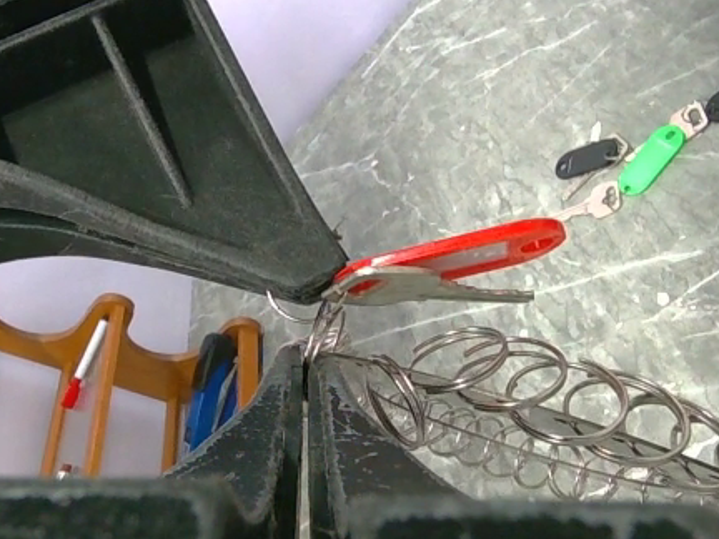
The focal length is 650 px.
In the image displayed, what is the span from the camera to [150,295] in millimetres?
922

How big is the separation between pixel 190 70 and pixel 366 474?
0.10 m

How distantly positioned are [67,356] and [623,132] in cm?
60.2

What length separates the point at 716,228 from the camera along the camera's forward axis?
37.4 cm

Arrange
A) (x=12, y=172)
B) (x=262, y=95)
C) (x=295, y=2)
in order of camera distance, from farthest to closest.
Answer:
(x=262, y=95) > (x=295, y=2) > (x=12, y=172)

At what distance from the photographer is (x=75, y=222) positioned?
144 mm

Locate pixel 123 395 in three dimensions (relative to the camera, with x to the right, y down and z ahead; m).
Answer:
(-0.293, 0.156, 0.788)

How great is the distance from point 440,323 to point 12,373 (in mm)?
496

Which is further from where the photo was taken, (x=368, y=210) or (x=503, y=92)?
(x=368, y=210)

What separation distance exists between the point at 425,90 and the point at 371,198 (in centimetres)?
12.2

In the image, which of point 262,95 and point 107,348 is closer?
point 107,348

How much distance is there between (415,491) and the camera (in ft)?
0.25

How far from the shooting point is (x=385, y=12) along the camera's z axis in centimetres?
83.4

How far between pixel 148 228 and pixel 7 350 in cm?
66.1

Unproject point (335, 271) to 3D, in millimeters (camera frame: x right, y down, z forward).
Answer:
(-5, 1, 138)

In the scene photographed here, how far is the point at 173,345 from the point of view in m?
0.90

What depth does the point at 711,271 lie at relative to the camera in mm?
367

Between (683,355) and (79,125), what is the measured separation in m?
0.33

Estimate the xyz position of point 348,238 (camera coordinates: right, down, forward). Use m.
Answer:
(-0.012, -0.031, 0.669)

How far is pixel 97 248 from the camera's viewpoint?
156mm

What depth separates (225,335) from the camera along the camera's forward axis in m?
0.71

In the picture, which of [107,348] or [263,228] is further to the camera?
[107,348]

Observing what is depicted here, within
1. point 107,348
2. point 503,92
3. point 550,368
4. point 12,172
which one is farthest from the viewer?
point 107,348
